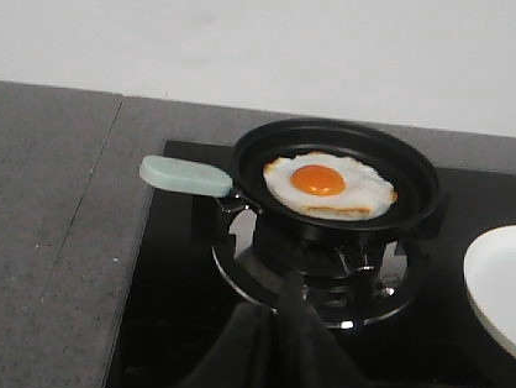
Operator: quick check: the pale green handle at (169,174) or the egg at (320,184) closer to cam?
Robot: That would be the pale green handle.
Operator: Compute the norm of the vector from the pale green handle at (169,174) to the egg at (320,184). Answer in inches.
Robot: About 5.1 in, straight-line.
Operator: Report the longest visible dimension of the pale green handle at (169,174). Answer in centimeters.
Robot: About 6.2 cm, I think.
